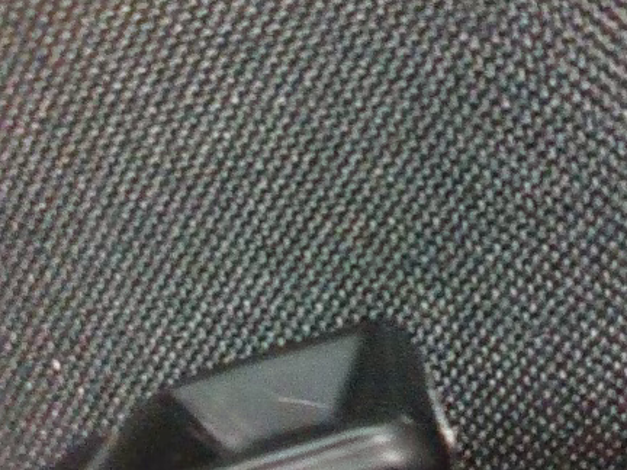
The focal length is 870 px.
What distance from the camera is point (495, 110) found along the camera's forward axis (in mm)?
117

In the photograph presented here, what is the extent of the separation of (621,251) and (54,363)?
0.279 feet

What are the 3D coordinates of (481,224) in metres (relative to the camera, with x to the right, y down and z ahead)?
(0.023, -0.002, 0.121)

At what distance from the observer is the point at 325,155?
0.122m

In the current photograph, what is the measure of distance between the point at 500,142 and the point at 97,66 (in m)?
0.056

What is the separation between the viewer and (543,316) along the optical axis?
123 mm

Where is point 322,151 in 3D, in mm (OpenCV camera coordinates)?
(1, -12, 122)

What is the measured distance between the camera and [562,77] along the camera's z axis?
0.379ft

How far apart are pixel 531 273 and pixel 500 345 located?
0.012m

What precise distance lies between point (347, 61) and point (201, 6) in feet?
0.069

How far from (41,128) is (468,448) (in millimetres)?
77

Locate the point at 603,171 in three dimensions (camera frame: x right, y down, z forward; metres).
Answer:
(0.039, -0.009, 0.117)

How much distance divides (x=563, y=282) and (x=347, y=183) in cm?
3.3

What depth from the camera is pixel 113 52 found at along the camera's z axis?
0.123 m

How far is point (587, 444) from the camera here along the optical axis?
0.414 feet

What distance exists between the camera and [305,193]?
12.4cm

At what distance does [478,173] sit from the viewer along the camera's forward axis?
0.392 ft

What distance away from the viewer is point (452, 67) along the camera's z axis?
0.384 feet
